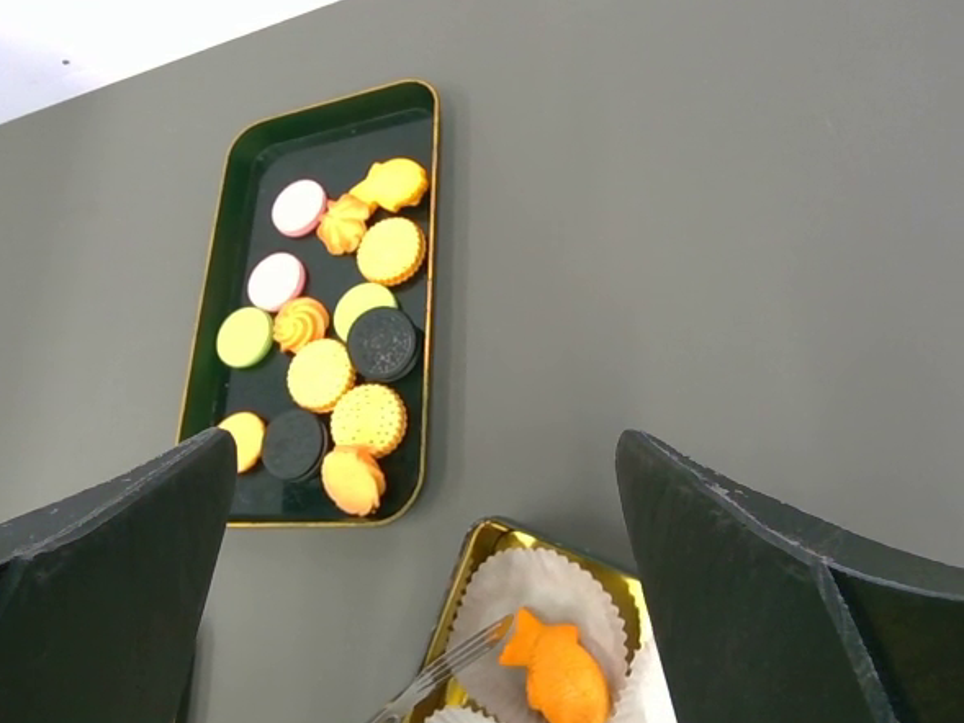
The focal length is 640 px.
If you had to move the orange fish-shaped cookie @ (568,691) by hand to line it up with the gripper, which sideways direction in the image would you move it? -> left
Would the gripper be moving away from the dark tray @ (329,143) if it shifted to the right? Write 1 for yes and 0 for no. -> 1
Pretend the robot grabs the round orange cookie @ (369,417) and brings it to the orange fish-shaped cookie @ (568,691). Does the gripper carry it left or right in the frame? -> right
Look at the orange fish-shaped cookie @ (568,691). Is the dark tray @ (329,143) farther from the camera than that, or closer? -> farther
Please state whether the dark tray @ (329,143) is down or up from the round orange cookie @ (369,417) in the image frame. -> up
